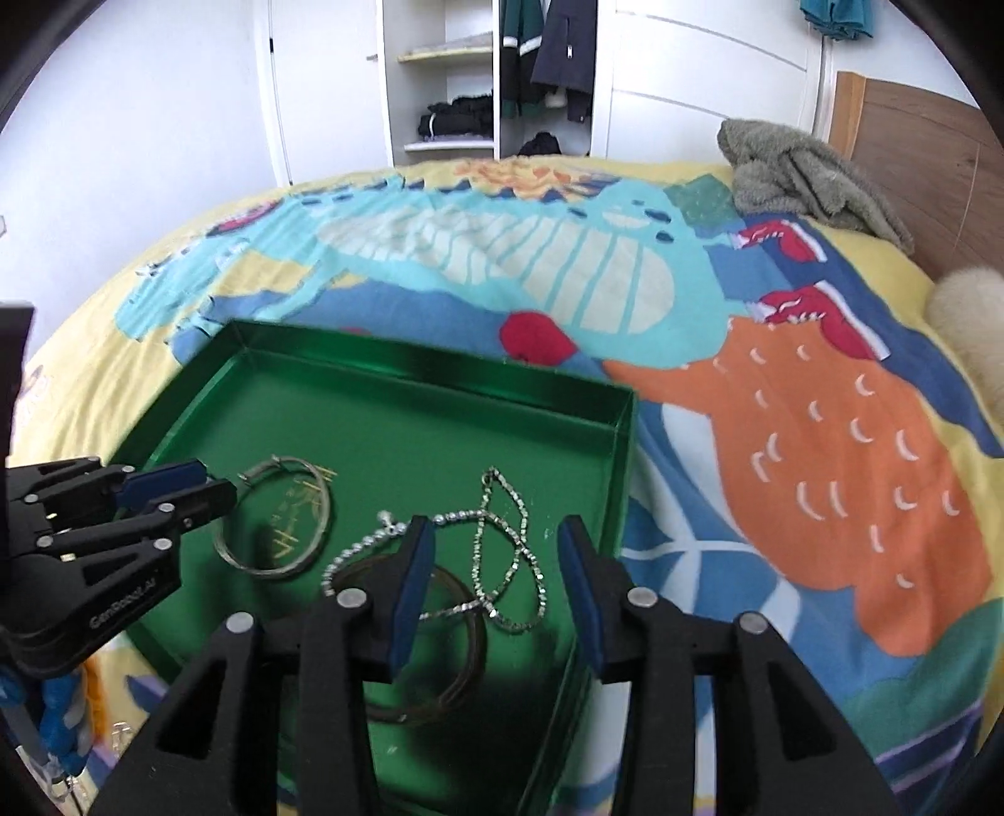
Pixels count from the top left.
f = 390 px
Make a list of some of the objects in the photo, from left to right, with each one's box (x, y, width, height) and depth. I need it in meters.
1. green tray: [115, 321, 521, 495]; 0.211 m
2. brown bangle bracelet: [333, 555, 154, 170]; 0.121 m
3. black folded clothing: [418, 94, 76, 45]; 1.065 m

